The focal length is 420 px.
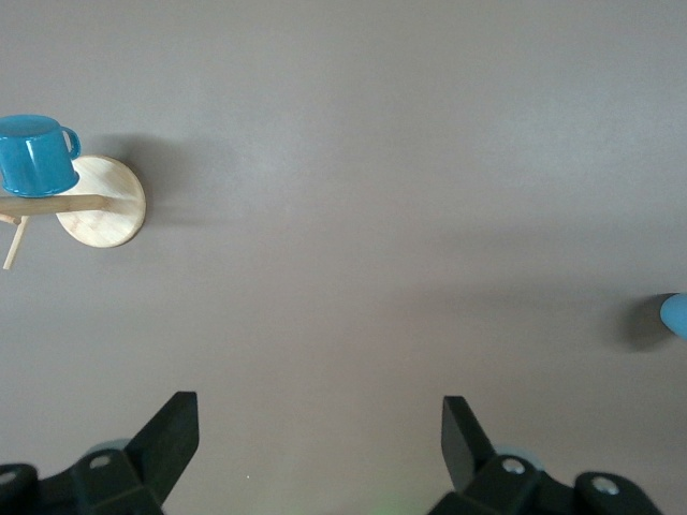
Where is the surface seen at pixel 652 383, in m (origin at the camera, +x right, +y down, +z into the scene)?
(0.459, 0.183, 0.620)

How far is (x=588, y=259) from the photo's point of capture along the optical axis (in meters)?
0.590

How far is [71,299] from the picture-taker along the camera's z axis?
627 mm

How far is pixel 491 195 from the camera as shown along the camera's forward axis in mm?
579

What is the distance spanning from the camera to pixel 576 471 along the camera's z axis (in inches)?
25.53

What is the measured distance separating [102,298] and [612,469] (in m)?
0.831

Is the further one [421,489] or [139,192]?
[421,489]

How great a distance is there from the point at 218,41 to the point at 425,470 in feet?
2.304

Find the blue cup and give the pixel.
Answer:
(674,318)

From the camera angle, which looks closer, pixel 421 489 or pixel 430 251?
pixel 430 251

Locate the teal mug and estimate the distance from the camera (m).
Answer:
(35,155), 0.443 m

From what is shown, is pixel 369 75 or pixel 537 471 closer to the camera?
pixel 537 471

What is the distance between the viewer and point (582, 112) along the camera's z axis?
555mm

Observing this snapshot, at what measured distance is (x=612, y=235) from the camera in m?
0.583

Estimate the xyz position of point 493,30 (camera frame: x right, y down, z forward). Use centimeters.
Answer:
(19.2, -30.4, 54.1)

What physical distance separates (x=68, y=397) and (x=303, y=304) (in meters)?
0.411

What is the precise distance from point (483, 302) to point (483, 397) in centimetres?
15.1

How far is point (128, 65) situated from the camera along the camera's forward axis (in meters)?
0.564

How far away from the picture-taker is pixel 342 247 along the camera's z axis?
23.55 inches
